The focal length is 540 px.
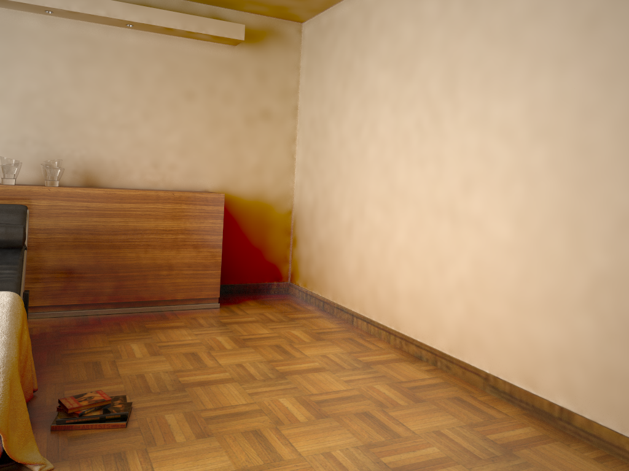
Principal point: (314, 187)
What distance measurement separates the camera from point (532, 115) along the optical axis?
257 cm

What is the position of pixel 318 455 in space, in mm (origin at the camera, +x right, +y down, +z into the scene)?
(15, 1001, 2015)

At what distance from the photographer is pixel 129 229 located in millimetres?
3922

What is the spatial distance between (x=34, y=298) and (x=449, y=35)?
3174 millimetres

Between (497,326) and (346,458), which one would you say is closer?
(346,458)

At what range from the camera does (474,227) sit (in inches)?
113

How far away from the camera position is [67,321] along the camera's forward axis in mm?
3643

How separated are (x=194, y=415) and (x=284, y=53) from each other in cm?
340

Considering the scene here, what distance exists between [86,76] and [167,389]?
104 inches

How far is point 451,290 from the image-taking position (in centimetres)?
302

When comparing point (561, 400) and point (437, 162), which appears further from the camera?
point (437, 162)

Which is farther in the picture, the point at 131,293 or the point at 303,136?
the point at 303,136

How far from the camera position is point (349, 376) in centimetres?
287

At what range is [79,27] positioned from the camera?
4.15 meters

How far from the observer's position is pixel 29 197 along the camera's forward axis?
11.9 feet

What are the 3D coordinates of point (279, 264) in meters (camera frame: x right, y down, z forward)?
(-0.32, 0.70, 4.93)

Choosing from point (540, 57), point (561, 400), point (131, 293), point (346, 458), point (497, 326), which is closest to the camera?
point (346, 458)

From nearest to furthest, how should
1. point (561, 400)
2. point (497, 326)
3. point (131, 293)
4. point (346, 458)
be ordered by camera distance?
1. point (346, 458)
2. point (561, 400)
3. point (497, 326)
4. point (131, 293)

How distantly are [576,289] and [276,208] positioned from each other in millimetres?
2980

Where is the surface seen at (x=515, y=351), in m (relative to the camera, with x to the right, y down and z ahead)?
(0.96, 0.79, 2.60)

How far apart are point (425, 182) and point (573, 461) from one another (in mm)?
1638

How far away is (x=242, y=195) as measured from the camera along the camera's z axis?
476cm

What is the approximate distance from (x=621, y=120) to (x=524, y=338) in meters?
1.08
